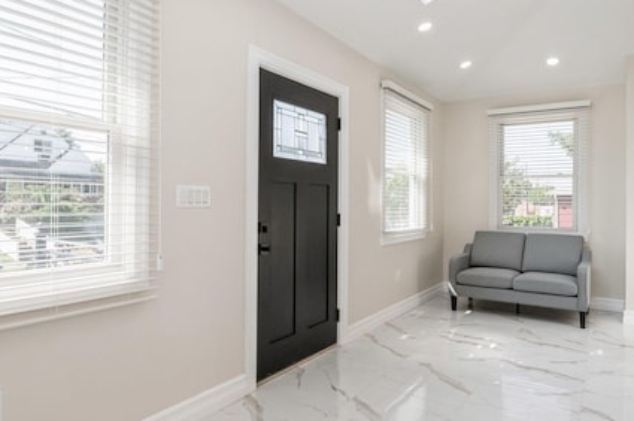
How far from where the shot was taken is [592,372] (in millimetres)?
3256

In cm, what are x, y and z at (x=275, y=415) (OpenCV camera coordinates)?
(-23, 117, 271)

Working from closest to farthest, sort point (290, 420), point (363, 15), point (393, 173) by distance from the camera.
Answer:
point (290, 420)
point (363, 15)
point (393, 173)

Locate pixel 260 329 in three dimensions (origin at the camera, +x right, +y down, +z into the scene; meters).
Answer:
(-0.37, 0.79, 3.20)

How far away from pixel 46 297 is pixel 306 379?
1.79 metres

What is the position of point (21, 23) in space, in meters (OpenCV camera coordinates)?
(-1.18, -0.75, 2.01)

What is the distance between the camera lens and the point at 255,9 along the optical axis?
10.2ft

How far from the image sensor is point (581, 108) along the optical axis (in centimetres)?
523

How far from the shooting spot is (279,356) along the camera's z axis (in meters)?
3.38

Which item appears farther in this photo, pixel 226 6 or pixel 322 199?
pixel 322 199

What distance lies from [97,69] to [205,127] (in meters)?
0.64

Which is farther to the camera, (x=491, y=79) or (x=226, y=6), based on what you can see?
(x=491, y=79)

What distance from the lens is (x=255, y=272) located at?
3.11m

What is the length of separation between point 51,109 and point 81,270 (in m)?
0.71

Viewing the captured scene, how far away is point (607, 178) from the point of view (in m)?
5.09

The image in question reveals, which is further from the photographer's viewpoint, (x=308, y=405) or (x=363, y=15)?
(x=363, y=15)

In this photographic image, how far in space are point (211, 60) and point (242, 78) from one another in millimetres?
257

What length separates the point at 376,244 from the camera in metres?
4.58

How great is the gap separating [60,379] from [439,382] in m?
2.23

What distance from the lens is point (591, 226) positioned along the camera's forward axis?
5205 mm

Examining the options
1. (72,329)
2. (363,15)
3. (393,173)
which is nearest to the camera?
(72,329)

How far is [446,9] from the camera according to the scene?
3.92m

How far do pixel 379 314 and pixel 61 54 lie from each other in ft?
11.4
